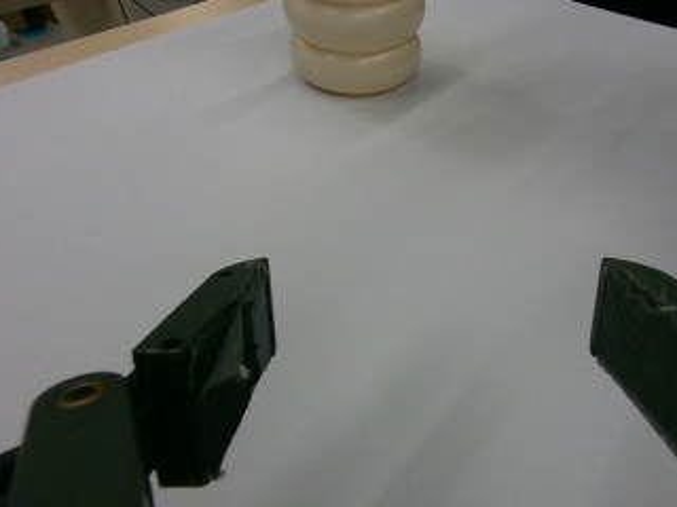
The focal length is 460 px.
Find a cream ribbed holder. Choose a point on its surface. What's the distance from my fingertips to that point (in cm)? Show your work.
Where the fingertips would meet: pixel (437, 283), depth ~ 11.4 cm
Cream ribbed holder: pixel (356, 39), depth ~ 31.0 cm
Forward = object depth - fingertip depth = 31.0 - 11.4 = 19.6 cm
Right of the fingertips ~ -3.8 cm
Down from the fingertips ~ -15.3 cm
Straight-line distance = sqrt(forward**2 + right**2 + down**2) = sqrt(19.6**2 + (-3.8)**2 + (-15.3)**2) = 25.2 cm
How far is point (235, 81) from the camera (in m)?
0.36
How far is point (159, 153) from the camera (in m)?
0.29
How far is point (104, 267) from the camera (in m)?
0.23
